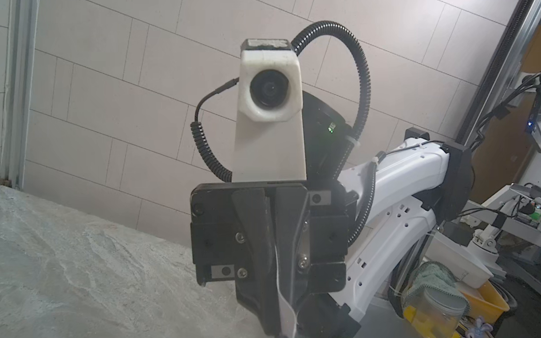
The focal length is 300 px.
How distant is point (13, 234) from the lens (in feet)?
1.929

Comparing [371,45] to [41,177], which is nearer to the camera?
[371,45]

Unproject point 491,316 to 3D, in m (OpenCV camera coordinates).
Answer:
(0.604, 0.375, 0.755)

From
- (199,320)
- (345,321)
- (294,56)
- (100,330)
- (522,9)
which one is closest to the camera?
(294,56)

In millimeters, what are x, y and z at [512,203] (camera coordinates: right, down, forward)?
(572, 77, 655)

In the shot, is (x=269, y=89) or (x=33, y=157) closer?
(x=269, y=89)

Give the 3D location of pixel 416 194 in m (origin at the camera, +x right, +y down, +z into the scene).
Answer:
(0.217, 0.036, 0.422)

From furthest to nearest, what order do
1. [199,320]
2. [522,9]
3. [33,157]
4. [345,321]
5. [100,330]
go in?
[33,157]
[522,9]
[199,320]
[100,330]
[345,321]

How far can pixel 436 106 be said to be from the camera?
65.2 cm

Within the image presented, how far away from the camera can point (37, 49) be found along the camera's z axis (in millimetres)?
691

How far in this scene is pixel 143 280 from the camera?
1.895 ft

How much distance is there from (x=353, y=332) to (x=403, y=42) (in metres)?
0.547

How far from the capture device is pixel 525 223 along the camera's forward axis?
612 millimetres

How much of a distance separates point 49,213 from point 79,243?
4.73 inches

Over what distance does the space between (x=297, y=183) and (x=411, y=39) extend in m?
0.609

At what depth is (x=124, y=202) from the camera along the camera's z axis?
0.768 metres

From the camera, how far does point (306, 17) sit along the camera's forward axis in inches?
24.89

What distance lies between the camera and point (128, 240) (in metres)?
0.674

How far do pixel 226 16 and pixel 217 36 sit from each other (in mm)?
42

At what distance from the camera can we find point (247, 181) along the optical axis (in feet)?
0.588

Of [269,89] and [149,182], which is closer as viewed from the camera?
[269,89]

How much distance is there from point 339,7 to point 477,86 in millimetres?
350

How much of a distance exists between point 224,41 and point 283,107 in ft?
1.749
